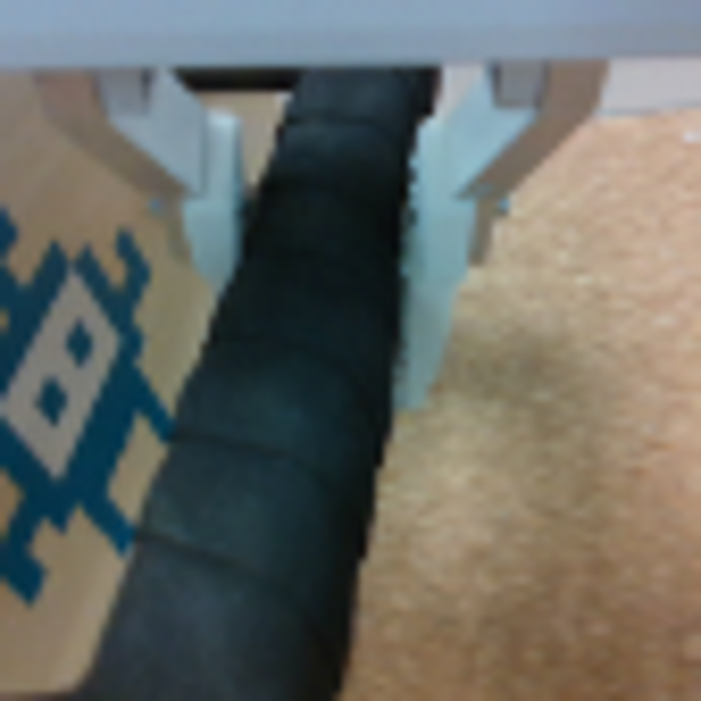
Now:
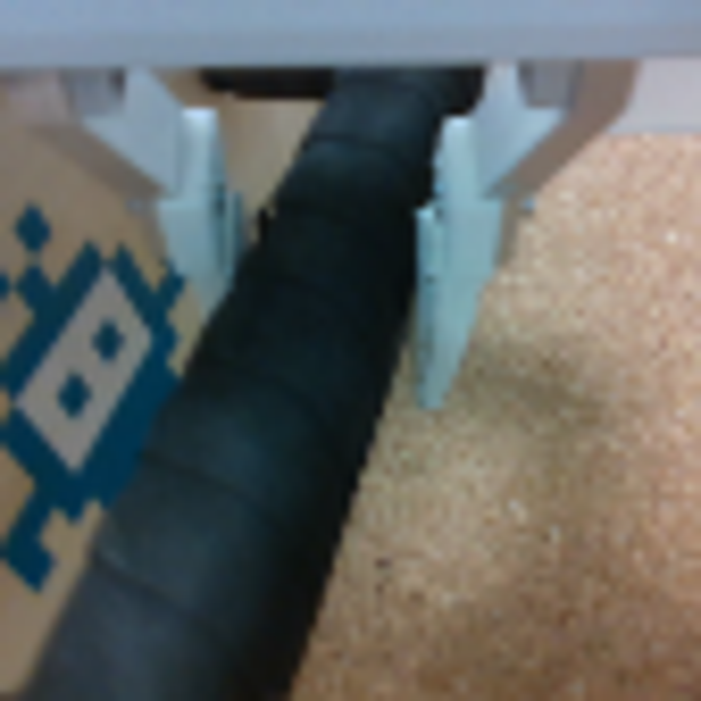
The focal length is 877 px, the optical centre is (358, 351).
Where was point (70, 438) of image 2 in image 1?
moved
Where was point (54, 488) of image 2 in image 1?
moved
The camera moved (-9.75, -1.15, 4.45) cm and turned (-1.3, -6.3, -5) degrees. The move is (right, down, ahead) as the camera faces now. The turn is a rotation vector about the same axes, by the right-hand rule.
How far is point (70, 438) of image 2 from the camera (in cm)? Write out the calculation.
In image 1: it moved, so can't triangulate
Depth by eye ≈ 19.3 cm
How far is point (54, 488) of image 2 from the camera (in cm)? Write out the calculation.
In image 1: it moved, so can't triangulate
Depth by eye ≈ 18.8 cm
